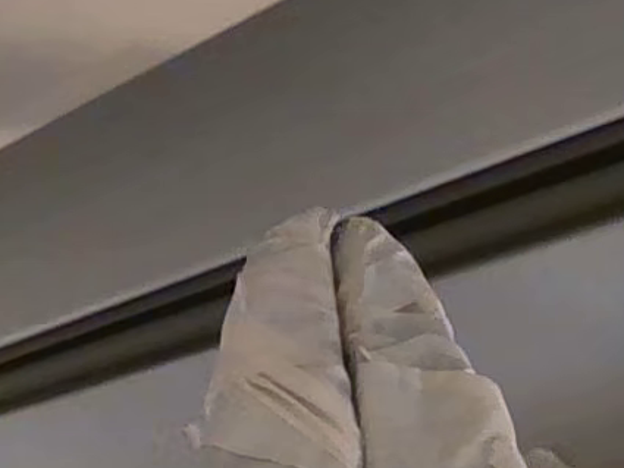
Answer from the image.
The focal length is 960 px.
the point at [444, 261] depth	18.5 cm
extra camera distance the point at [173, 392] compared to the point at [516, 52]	5.3 cm
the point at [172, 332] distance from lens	21.7 cm
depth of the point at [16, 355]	23.2 cm
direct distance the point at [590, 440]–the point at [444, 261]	4.3 cm
